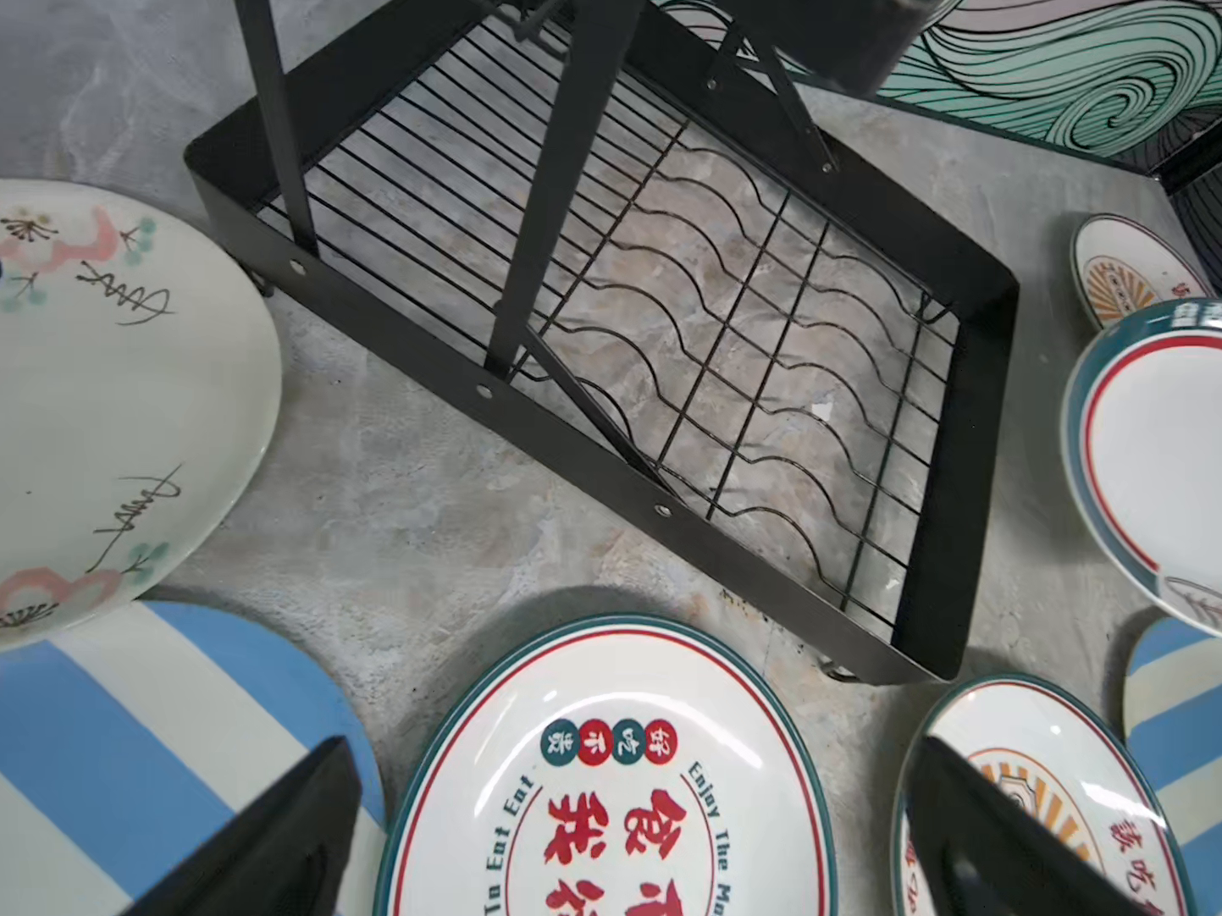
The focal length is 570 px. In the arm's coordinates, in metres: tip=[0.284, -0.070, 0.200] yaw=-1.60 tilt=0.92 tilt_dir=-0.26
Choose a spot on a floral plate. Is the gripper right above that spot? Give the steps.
Floral plate: pixel (58, 355)
Where the gripper would land: (507, 732)
Offset right in the picture ≈ -0.209 m
Offset up in the picture ≈ 0.146 m
Picture right, in the arm's axes = (cos(yaw), sin(yaw)) = (cos(-1.60), sin(-1.60)) = (-0.029, -1.000)
Picture up, in the arm's axes = (-sin(yaw), cos(yaw)) = (1.000, -0.029)
Move = offset right * picture right + offset up * picture up = -0.209 * (-0.029, -1.000) + 0.146 * (1.000, -0.029) = (0.152, 0.205) m
Goal = tip + move = (0.284, -0.070) + (0.152, 0.205) = (0.436, 0.135) m
Distance to move = sqrt(0.152^2 + 0.205^2) = 0.255 m
Lined up (within 0.02 m)? 0.255 >= 0.02, so no
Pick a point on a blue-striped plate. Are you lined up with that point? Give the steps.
Blue-striped plate: pixel (35, 775)
Where the gripper would land: (507, 732)
Offset right in the picture ≈ -0.169 m
Offset up in the picture ≈ -0.010 m
Picture right, in the arm's axes = (cos(yaw), sin(yaw)) = (cos(-1.60), sin(-1.60)) = (-0.029, -1.000)
Picture up, in the arm's axes = (-sin(yaw), cos(yaw)) = (1.000, -0.029)
Move = offset right * picture right + offset up * picture up = -0.169 * (-0.029, -1.000) + (-0.010) * (1.000, -0.029) = (-0.005, 0.169) m
Goal = tip + move = (0.284, -0.070) + (-0.005, 0.169) = (0.279, 0.099) m
Distance to move = sqrt((-0.005)^2 + 0.169^2) = 0.169 m
Lined up (within 0.02 m)? 0.169 >= 0.02, so no
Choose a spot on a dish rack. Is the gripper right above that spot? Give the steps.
Dish rack: pixel (736, 338)
Where the gripper would land: (507, 732)
Offset right in the picture ≈ 0.128 m
Offset up in the picture ≈ 0.211 m
Picture right, in the arm's axes = (cos(yaw), sin(yaw)) = (cos(-1.60), sin(-1.60)) = (-0.029, -1.000)
Picture up, in the arm's axes = (-sin(yaw), cos(yaw)) = (1.000, -0.029)
Move = offset right * picture right + offset up * picture up = 0.128 * (-0.029, -1.000) + 0.211 * (1.000, -0.029) = (0.207, -0.134) m
Goal = tip + move = (0.284, -0.070) + (0.207, -0.134) = (0.491, -0.204) m
Distance to move = sqrt(0.207^2 + (-0.134)^2) = 0.247 m
Lined up (within 0.02 m)? 0.247 >= 0.02, so no
